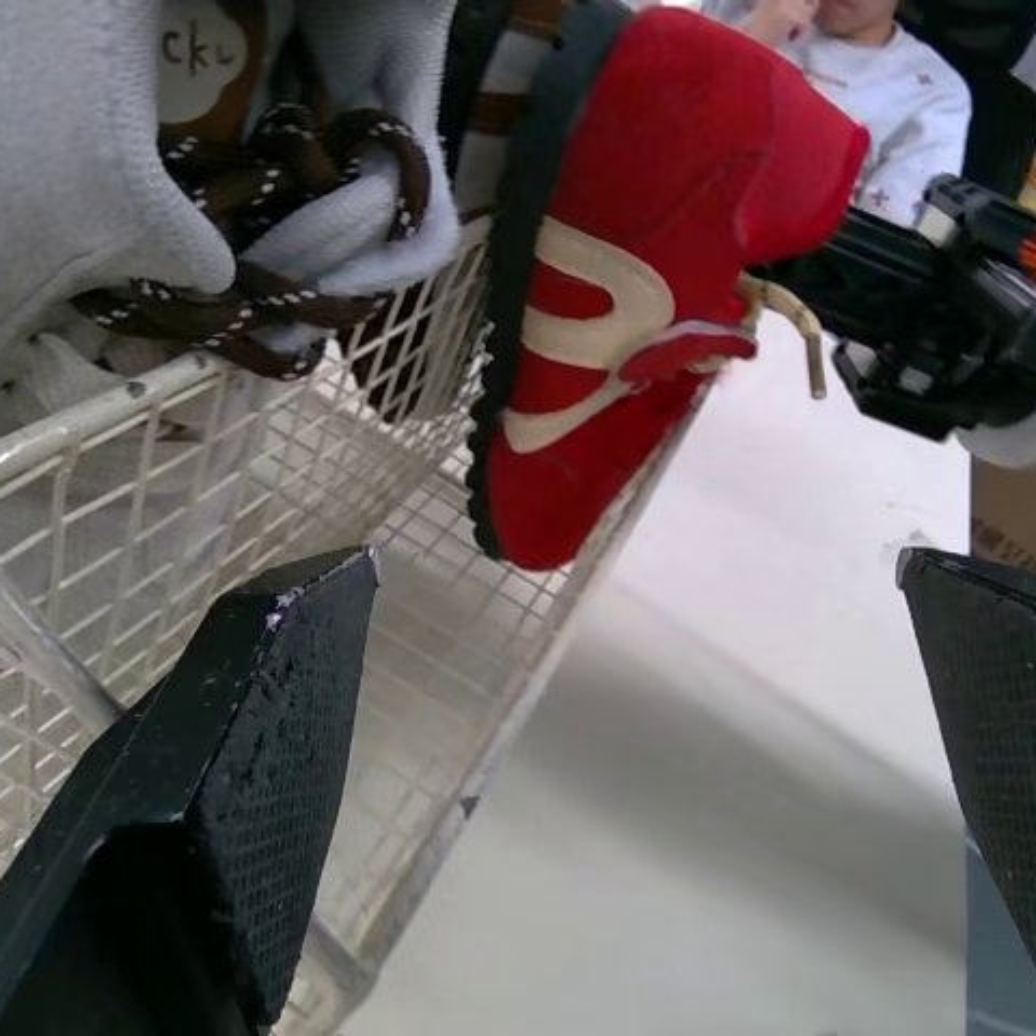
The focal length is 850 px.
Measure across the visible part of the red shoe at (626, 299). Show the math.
Actual size ≈ 6.1 cm
Opposite edges: (497, 235), (740, 357)
Size in the image = sqrt((740 - 497)^2 + (357 - 235)^2) = 272 px
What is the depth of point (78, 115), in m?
0.085
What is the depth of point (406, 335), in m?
0.203
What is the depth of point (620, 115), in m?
0.163
